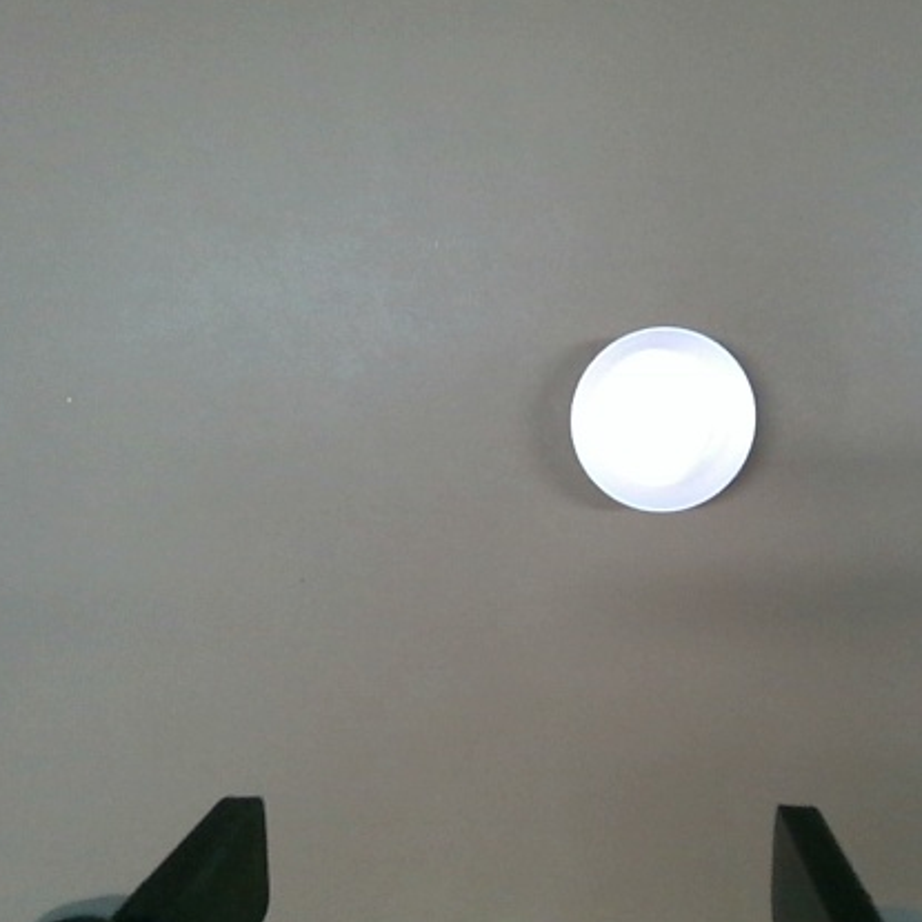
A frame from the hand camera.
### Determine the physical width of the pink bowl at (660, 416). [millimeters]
About 125 millimeters

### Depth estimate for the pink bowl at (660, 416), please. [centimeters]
About 59.9 centimeters

